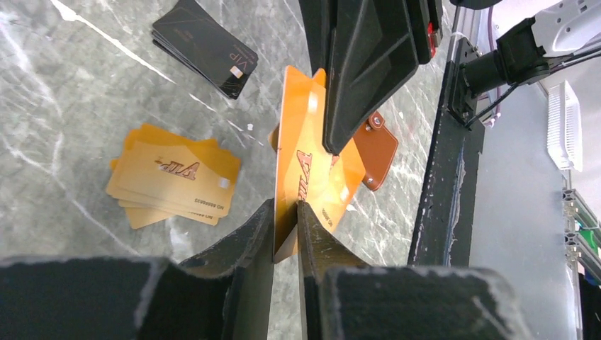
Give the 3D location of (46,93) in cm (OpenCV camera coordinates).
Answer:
(-17.6, -5.5, 21.0)

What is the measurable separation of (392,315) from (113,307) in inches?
1.11

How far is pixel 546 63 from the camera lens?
450mm

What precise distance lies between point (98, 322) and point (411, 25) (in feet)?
0.630

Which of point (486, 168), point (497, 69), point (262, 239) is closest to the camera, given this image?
point (262, 239)

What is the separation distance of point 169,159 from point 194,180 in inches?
1.01

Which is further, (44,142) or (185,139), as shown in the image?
(185,139)

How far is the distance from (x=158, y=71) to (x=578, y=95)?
4.383 feet

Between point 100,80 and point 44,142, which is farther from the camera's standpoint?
point 100,80

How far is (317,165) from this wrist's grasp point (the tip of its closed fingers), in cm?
2.8

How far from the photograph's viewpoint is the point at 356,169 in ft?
0.635

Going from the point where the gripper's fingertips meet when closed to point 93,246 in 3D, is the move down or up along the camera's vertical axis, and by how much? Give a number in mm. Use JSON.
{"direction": "down", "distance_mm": 33}

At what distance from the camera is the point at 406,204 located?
15.98 inches

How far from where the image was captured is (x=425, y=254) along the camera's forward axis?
405 mm

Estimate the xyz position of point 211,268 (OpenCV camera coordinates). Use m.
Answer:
(-0.020, 0.022, 0.070)

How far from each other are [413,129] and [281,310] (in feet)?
1.032

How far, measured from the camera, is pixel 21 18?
0.692 feet

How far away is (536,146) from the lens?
72.3 cm

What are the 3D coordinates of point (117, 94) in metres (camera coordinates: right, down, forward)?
(-0.141, -0.060, 0.235)

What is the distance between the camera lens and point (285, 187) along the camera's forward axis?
139mm

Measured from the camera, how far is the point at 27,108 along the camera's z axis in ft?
0.665

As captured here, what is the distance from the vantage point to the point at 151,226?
230 millimetres

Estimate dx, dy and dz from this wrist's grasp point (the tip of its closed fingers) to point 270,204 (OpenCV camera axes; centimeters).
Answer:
(-0.7, -0.3, -1.1)

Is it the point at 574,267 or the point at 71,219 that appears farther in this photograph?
the point at 574,267

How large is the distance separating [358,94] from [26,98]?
21.9 cm

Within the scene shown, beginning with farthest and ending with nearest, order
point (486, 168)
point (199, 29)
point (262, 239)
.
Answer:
point (486, 168), point (199, 29), point (262, 239)

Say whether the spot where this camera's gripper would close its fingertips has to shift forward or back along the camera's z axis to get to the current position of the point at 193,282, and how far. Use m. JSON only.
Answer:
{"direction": "back", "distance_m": 0.108}
